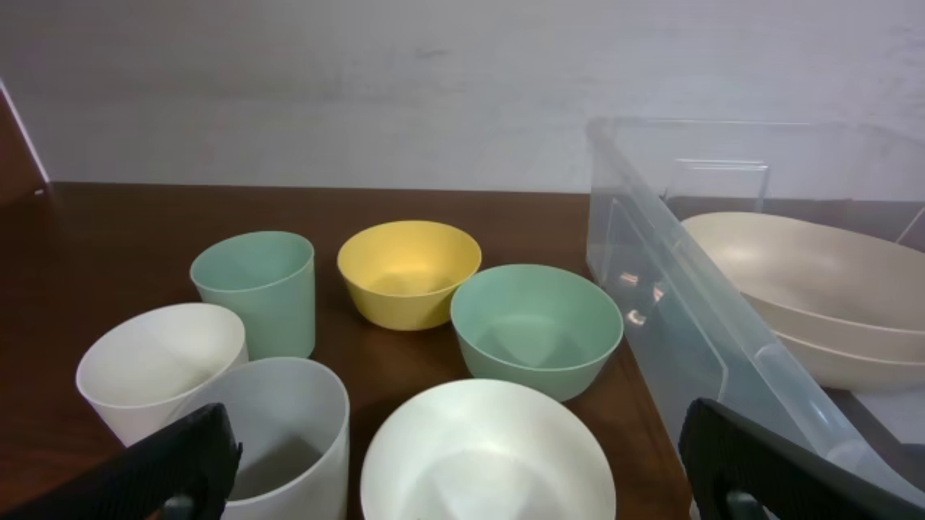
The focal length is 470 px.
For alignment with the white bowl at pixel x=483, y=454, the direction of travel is right.
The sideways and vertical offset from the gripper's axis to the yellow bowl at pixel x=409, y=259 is 2.1 inches left and 4.8 inches down.
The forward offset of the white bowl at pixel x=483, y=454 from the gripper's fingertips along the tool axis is 5.0 inches.
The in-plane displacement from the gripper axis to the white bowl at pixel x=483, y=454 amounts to 0.5 inches right and 5.9 inches down.
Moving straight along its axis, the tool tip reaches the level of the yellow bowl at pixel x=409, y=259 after 13.0 inches.
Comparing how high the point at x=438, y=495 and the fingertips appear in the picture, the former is lower.
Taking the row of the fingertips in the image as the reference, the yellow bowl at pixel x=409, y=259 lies above it.
